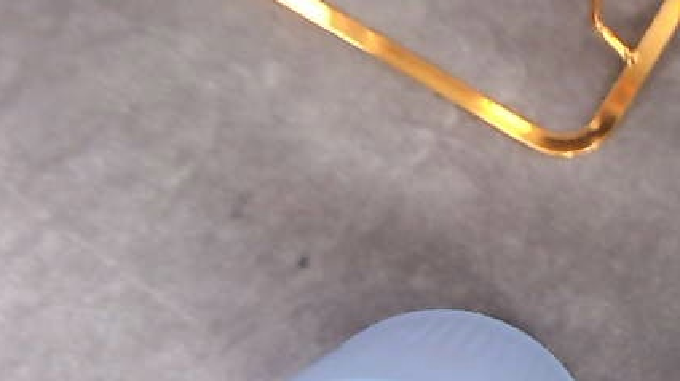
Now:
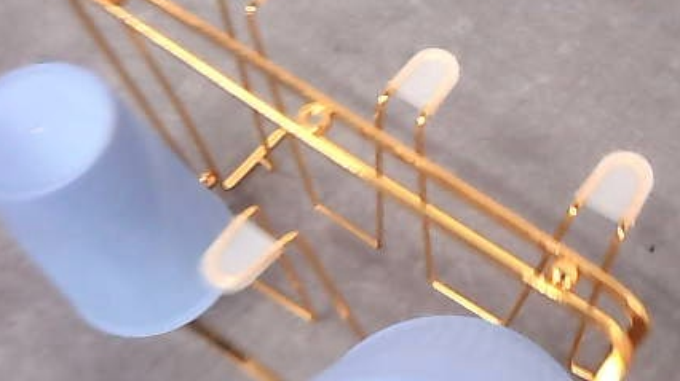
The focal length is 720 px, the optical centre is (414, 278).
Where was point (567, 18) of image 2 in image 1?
out of view
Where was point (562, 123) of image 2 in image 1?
out of view
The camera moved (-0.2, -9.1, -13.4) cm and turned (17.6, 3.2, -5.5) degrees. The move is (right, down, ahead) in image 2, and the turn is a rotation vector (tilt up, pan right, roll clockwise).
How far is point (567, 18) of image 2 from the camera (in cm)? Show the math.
Match in image 1: out of view, so can't triangulate
Depth by eye ≈ 44.9 cm
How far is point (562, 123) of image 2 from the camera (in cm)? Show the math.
Match in image 1: out of view, so can't triangulate
Depth by eye ≈ 41.9 cm
